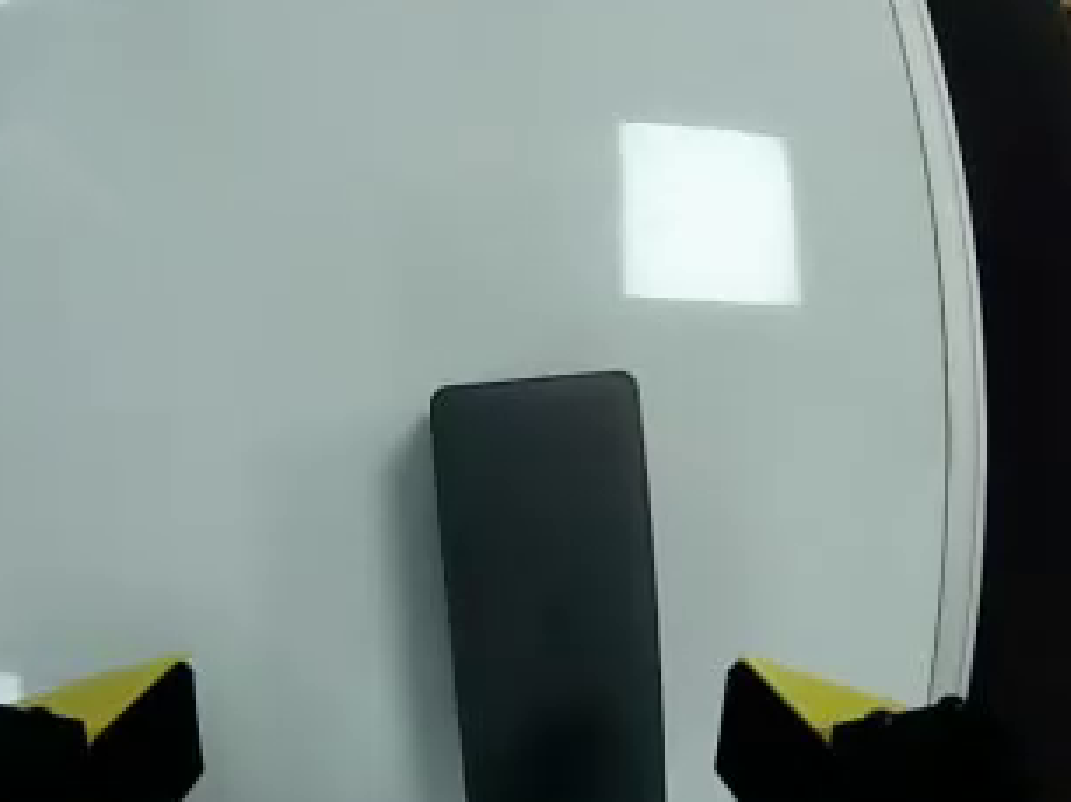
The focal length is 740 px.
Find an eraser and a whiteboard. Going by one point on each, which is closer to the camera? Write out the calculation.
Eraser: at (544, 516), depth ≈ 15.4 cm
Whiteboard: at (260, 194), depth ≈ 20.4 cm
Comparison: 15.4 < 20.4
Answer: eraser
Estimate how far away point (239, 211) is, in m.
0.20
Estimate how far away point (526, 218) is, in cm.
20.2
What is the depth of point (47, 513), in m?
0.20
